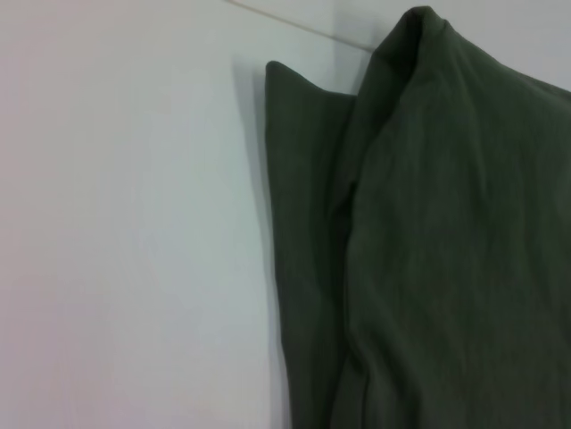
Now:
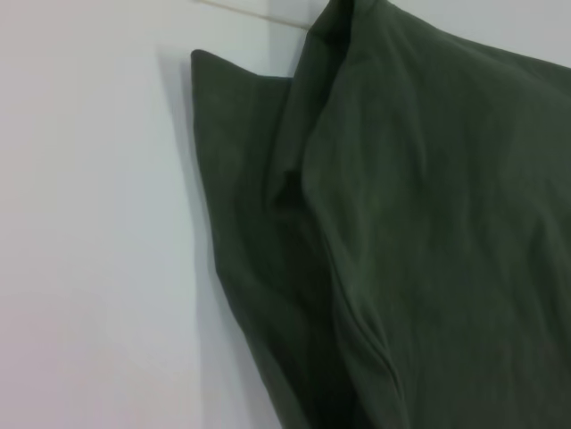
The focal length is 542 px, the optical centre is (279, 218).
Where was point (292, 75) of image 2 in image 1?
[356, 93]
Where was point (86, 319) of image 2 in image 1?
[159, 308]
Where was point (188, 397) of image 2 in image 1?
[251, 392]
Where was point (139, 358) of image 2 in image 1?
[206, 350]
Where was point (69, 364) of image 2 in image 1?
[142, 349]
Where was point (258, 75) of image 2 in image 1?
[325, 90]
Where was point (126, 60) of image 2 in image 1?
[203, 67]
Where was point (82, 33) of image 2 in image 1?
[165, 39]
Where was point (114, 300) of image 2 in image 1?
[185, 292]
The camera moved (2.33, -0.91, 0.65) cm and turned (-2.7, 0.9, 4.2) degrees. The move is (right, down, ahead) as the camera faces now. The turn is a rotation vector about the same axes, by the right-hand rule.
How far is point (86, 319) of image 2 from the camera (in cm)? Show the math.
In image 1: (159, 308)
Lens distortion: small
With the camera's turn undone = (159, 308) rotated by (2.7, -0.9, -4.2) degrees = (157, 291)
Shift in x = 157 − 86 = 71 px
Pixels from centre = 157 − 279 = -122 px
Depth = (focal length × move right − pixels from centre × move ahead) ÷ shift = (542 × 2.33 − (-122) × 0.65) ÷ 71 = (1262.86 − (-79.3)) ÷ 71 = 1342.16 ÷ 71 = 18.9 cm
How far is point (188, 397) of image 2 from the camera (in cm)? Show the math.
In image 1: (251, 392)
Lens distortion: small
With the camera's turn undone = (251, 392) rotated by (2.7, -0.9, -4.2) degrees = (255, 366)
Shift in x = 255 − 188 = 67 px
Pixels from centre = 255 − 279 = -24 px
Depth = (focal length × move right − pixels from centre × move ahead) ÷ shift = (542 × 2.33 − (-24) × 0.65) ÷ 67 = (1262.86 − (-15.6)) ÷ 67 = 1278.46 ÷ 67 = 19.1 cm
